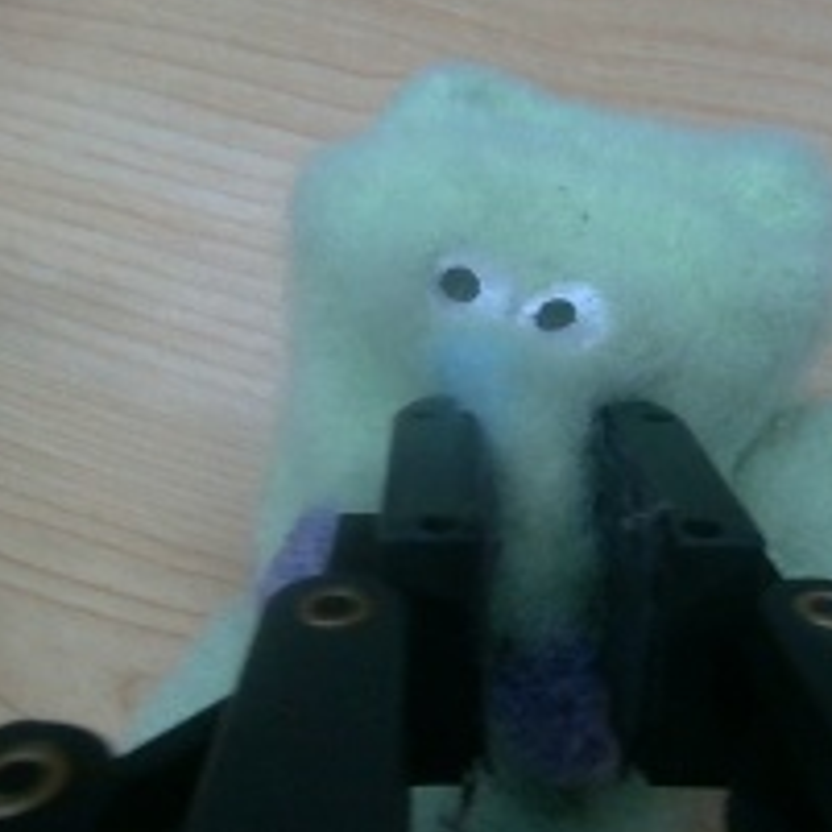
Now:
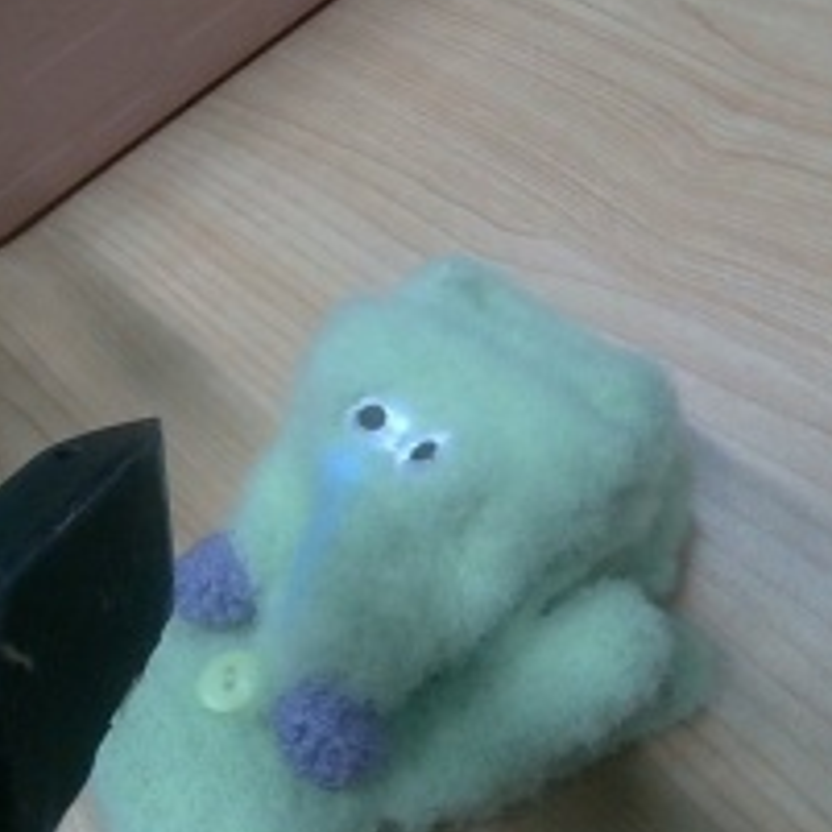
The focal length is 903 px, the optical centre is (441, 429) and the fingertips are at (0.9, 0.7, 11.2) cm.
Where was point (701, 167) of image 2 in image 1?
out of view
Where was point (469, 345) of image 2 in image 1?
[560, 161]
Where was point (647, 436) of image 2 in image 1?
[827, 232]
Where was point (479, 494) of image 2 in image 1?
[658, 345]
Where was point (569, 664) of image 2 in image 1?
[821, 509]
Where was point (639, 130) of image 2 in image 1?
out of view
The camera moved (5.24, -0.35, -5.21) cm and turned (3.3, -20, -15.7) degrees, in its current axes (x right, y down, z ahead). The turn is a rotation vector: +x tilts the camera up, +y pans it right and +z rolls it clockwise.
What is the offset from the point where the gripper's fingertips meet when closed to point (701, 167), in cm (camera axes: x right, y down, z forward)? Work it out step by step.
Match in image 1: out of view, so can't triangulate
Depth by eye ≈ 22.8 cm
Right of the camera = (x - centre x) · depth / focal length = (701 - 441) · 22.8 / 903 = 6.6 cm
Down from the camera = (y - centre y) · depth / focal length = (167 - 429) · 22.8 / 903 = -6.6 cm
From the fingertips = (right, down, depth) - fingertips = (6.6, -6.6, 22.8) - (0.9, 0.7, 11.2) = (5.7, -7.3, 11.6) cm
If I closed now, would that point be between the fingertips? no
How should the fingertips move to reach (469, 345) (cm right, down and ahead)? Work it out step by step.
Match in image 1: (560, 161)
Lens distortion: small
Without the rotation = (560, 161) rotated by (-3.3, 20, 15.7) degrees = (976, 279)
Shift in x = 976 - 469 = 507 px
Pixels from centre = 976 - 441 = 535 px
Depth = (focal length · move right - pixels from centre · move ahead) / shift = (903 · 5.24 - 535 · (-5.21)) / 507 = (4731.72 - (-2787.35)) / 507 = 7519.07 / 507 = 14.8 cm
Right of the camera = (x - centre x) · depth / focal length = (469 - 441) · 14.8 / 903 = 0.5 cm
Down from the camera = (y - centre y) · depth / focal length = (345 - 429) · 14.8 / 903 = -1.4 cm
From the fingertips = (right, down, depth) - fingertips = (0.5, -1.4, 14.8) - (0.9, 0.7, 11.2) = (-0.4, -2.1, 3.6) cm
If I closed now, would that point be between the fingertips? no
